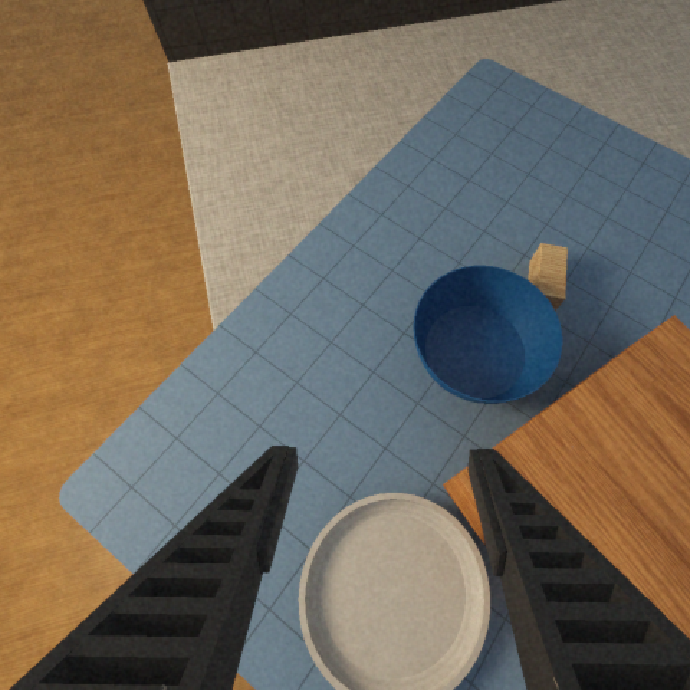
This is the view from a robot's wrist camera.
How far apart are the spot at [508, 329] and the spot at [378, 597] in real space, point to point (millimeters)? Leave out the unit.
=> 259
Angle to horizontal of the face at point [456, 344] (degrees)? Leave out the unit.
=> 0
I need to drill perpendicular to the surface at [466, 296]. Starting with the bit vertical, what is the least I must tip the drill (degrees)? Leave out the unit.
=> 67
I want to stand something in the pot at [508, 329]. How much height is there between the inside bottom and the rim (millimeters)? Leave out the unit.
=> 48
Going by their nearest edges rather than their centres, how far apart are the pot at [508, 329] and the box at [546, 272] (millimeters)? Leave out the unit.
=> 11
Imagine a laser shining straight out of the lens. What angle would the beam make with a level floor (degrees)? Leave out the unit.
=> 67
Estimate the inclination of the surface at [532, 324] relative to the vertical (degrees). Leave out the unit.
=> 20
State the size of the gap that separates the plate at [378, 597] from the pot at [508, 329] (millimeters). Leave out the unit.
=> 87
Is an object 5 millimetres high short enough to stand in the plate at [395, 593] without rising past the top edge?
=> Yes
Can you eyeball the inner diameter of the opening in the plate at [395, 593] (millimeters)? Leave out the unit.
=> 134
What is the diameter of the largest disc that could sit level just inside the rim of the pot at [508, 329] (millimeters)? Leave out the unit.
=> 125
